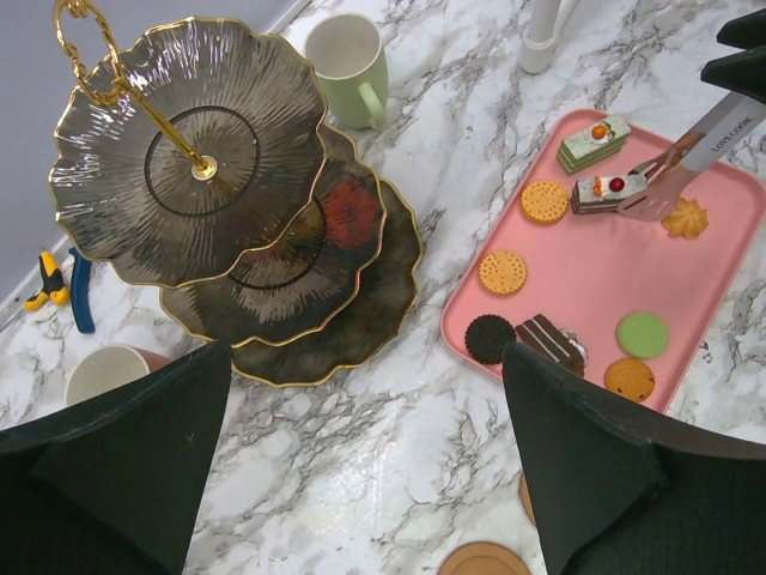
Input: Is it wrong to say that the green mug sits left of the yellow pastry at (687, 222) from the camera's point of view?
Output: no
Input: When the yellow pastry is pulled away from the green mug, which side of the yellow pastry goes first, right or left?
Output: right
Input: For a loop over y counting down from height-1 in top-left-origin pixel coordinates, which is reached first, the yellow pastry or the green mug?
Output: the yellow pastry
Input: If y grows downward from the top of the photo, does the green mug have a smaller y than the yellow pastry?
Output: yes
